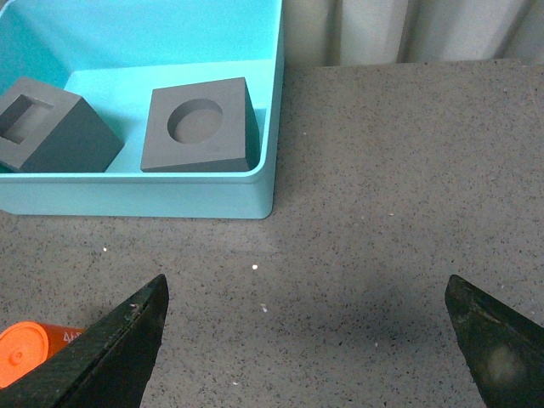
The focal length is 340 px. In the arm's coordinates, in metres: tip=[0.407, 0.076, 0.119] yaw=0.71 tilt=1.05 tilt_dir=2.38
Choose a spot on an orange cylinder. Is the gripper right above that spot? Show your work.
Orange cylinder: at (29, 343)
Going straight down, the gripper lands at: (320, 358)
Error right in the picture ≈ -0.196 m
Error up in the picture ≈ 0.000 m
Picture right, in the arm's axes = (cos(yaw), sin(yaw)) = (cos(0.71), sin(0.71)) = (0.758, 0.652)
Picture up, in the arm's axes = (-sin(yaw), cos(yaw)) = (-0.652, 0.758)
Move = error right × picture right + error up × picture up = -0.196 × (0.758, 0.652) + 0.000 × (-0.652, 0.758) = (-0.149, -0.128) m
New position = tip + move = (0.407, 0.076) + (-0.149, -0.128) = (0.258, -0.052) m
Length of the move = √((-0.149)² + (-0.128)²) = 0.196 m
Lined up (within 0.02 m)? 0.196 ≥ 0.02, so no
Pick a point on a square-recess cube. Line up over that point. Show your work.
Square-recess cube: at (52, 132)
Going straight down, the gripper lands at: (320, 358)
Error right in the picture ≈ -0.236 m
Error up in the picture ≈ 0.183 m
Picture right, in the arm's axes = (cos(yaw), sin(yaw)) = (cos(0.71), sin(0.71)) = (0.758, 0.652)
Picture up, in the arm's axes = (-sin(yaw), cos(yaw)) = (-0.652, 0.758)
Move = error right × picture right + error up × picture up = -0.236 × (0.758, 0.652) + 0.183 × (-0.652, 0.758) = (-0.298, -0.015) m
New position = tip + move = (0.407, 0.076) + (-0.298, -0.015) = (0.109, 0.061) m
Length of the move = √((-0.298)² + (-0.015)²) = 0.298 m
Lined up before the move (within 0.02 m)? 0.298 ≥ 0.02, so no
